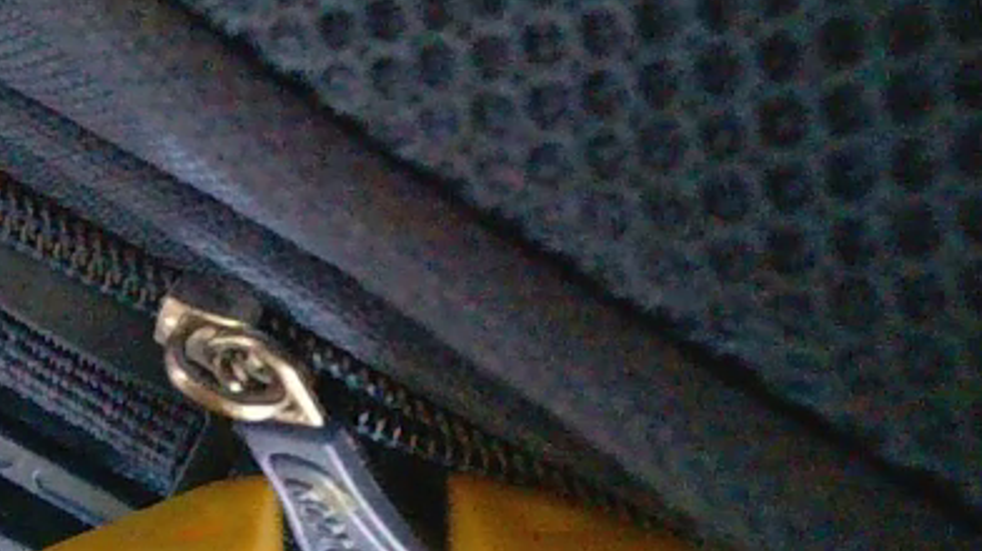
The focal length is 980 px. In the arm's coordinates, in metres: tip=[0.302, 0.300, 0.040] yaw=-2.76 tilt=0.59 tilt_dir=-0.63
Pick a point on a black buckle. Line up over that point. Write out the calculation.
Black buckle: pixel (21, 414)
Spot straight below the gripper: (363, 522)
Offset right in the image ≈ -0.031 m
Offset up in the image ≈ 0.010 m
Image right, in the arm's axes = (cos(yaw), sin(yaw)) = (cos(-2.76), sin(-2.76)) = (-0.928, -0.372)
Image up, in the arm's axes = (-sin(yaw), cos(yaw)) = (0.372, -0.928)
Move = offset right × image right + offset up × image up = -0.031 × (-0.928, -0.372) + 0.010 × (0.372, -0.928) = (0.032, 0.002) m
Target = tip + move = (0.302, 0.300) + (0.032, 0.002) = (0.334, 0.302) m
Distance to move = √(0.032² + 0.002²) = 0.032 m
Lined up already (within 0.02 m)? 0.032 ≥ 0.02, so no
